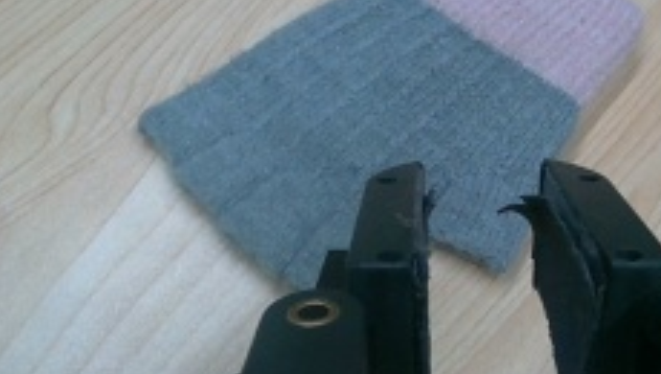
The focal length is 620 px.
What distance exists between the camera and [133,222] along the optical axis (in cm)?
19.1

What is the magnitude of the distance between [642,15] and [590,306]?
0.562 feet

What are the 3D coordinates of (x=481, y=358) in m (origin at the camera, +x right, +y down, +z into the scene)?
(0.042, 0.047, 0.166)

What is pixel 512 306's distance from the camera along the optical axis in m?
0.173

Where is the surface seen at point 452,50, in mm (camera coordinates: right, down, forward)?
(41, -45, 205)

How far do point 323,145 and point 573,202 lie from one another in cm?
11.2

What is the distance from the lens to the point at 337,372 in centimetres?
6.6

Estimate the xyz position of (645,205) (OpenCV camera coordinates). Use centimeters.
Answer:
(10.2, 0.6, 18.8)

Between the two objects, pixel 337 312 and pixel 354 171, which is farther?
pixel 354 171

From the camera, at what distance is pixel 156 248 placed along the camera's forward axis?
18.6cm

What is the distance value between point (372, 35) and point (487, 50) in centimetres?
3.8

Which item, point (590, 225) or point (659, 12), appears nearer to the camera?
point (590, 225)

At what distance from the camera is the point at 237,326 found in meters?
0.174

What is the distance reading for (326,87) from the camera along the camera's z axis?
0.203 metres

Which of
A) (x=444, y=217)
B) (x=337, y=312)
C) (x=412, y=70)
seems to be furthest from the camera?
(x=412, y=70)

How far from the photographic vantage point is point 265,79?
205mm

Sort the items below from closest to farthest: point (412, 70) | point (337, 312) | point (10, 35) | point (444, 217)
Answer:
1. point (337, 312)
2. point (444, 217)
3. point (412, 70)
4. point (10, 35)

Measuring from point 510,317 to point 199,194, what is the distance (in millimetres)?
96

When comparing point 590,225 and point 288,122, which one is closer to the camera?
point 590,225

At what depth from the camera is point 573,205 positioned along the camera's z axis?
0.292ft

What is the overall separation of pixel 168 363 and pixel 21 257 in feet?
0.171

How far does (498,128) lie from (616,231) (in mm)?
116

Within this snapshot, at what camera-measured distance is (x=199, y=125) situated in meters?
0.199
